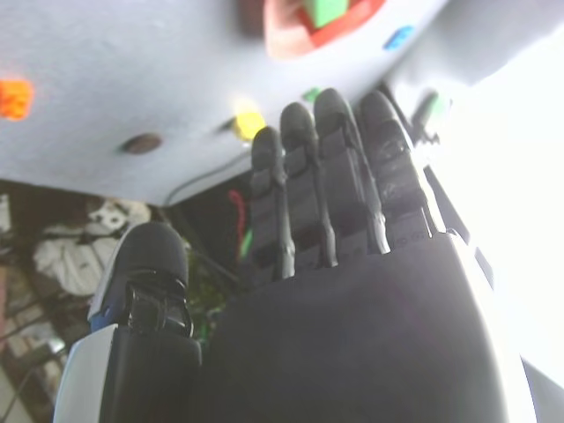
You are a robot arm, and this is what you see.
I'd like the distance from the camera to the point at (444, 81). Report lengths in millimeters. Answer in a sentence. Seen from the camera, the point at (444, 81) lies at a depth of 491mm.
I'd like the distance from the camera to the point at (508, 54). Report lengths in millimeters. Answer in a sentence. Seen from the camera, the point at (508, 54) lies at a depth of 388mm.
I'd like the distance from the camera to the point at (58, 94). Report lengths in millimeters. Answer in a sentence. Seen from the camera, the point at (58, 94) lies at a depth of 220mm.
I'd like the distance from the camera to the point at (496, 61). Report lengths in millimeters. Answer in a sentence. Seen from the camera, the point at (496, 61) lies at a depth of 406mm.
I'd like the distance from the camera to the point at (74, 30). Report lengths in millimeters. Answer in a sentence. Seen from the camera, the point at (74, 30) lies at a depth of 178mm.
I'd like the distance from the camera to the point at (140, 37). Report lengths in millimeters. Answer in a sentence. Seen from the camera, the point at (140, 37) lies at a depth of 209mm.
